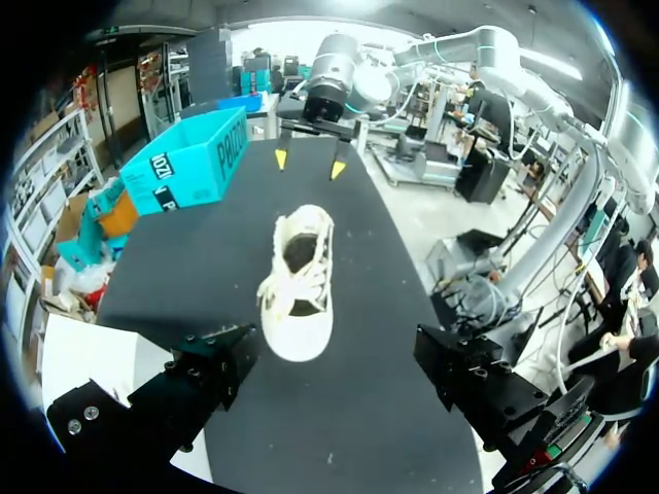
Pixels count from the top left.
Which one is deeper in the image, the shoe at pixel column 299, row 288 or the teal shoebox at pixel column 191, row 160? the teal shoebox
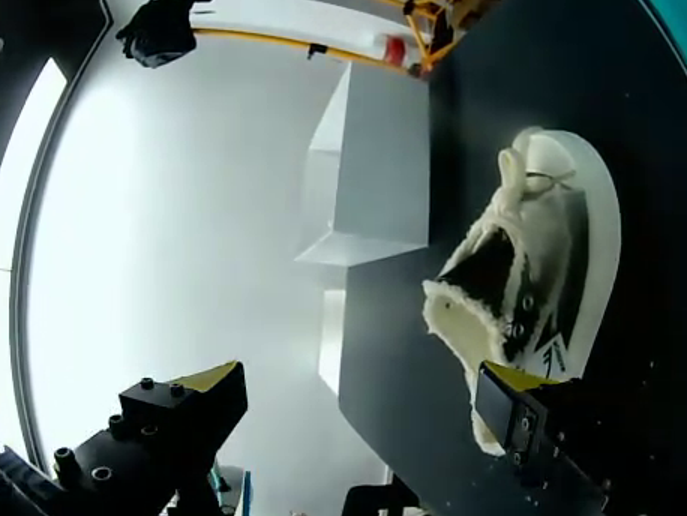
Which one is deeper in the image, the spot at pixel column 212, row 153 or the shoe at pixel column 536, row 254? the spot at pixel column 212, row 153
